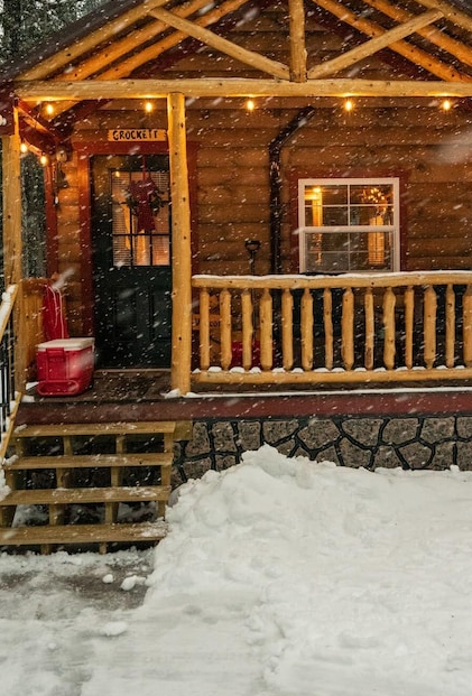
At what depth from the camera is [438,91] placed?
593 cm

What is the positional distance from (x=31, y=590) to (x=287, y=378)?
2.72 m

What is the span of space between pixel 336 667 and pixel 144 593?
1.41 m

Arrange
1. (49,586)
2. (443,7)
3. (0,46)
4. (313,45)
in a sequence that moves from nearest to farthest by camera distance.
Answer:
(49,586), (443,7), (313,45), (0,46)

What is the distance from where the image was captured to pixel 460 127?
7.98m

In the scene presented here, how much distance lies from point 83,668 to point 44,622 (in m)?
0.58

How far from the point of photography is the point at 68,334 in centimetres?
804

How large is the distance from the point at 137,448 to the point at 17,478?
104cm

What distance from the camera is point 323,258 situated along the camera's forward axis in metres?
8.19

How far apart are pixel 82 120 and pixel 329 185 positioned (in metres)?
2.95

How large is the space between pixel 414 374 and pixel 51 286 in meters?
3.85

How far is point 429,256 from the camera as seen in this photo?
8.15 metres

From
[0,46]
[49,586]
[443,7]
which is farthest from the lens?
[0,46]

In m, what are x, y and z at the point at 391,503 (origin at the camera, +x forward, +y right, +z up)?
(5.30, 1.20, -1.19)

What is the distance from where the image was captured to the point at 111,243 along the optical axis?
26.5ft

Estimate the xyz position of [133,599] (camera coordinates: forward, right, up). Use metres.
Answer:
(4.26, -0.61, -1.50)

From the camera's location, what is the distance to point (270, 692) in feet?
10.8

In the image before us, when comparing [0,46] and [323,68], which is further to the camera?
[0,46]

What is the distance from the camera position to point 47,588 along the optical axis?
4.43 m

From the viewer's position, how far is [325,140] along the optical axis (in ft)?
26.0

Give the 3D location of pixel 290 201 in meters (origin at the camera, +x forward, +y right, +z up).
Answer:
(7.96, 0.65, 1.73)

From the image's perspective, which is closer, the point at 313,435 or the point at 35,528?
the point at 35,528

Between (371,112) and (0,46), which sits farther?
(0,46)
